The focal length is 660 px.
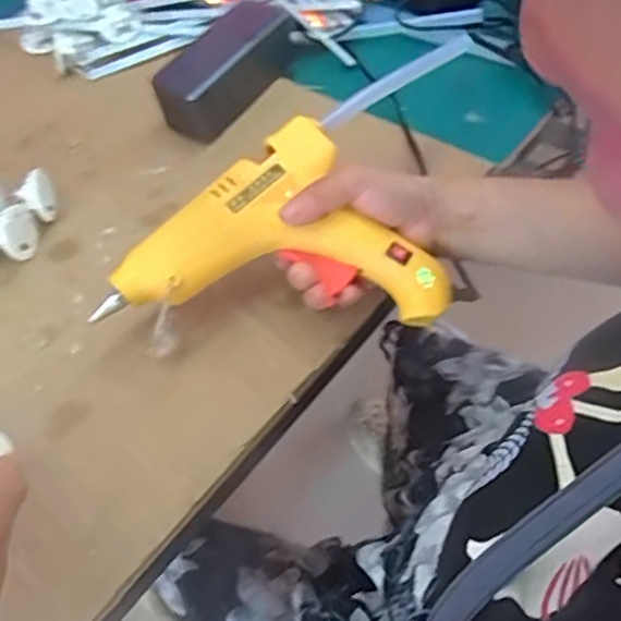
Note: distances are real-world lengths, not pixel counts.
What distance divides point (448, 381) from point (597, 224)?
30.0 cm

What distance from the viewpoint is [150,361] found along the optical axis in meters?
0.429

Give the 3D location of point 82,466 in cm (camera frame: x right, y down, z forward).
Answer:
(-13.6, 9.3, 39.3)

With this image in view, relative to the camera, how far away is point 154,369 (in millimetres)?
426

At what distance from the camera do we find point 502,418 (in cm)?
59.0

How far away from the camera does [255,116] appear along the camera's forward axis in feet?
1.904

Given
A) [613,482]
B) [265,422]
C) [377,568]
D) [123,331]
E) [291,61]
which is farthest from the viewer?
[291,61]

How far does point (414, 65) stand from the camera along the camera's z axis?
0.471 metres

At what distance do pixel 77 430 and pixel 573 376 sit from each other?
28.8 centimetres

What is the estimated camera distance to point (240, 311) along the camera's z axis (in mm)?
450

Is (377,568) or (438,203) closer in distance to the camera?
(438,203)

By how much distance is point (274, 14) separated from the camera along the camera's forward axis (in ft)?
1.881

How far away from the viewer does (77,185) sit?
1.763 feet

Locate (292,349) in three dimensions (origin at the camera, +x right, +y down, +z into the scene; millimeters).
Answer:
(-12, 25, 426)

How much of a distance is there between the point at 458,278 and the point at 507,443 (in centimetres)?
17.3

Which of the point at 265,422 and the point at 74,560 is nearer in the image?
the point at 74,560

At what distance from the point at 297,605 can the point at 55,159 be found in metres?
0.421

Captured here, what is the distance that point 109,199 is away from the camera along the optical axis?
1.730ft

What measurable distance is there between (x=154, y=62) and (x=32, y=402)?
1.221ft

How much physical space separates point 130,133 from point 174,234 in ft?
0.688

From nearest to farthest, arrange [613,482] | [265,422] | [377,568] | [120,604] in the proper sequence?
1. [613,482]
2. [120,604]
3. [265,422]
4. [377,568]

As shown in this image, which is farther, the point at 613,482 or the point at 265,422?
the point at 265,422

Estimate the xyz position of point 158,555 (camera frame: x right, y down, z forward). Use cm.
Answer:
(-8.4, 13.5, 36.2)
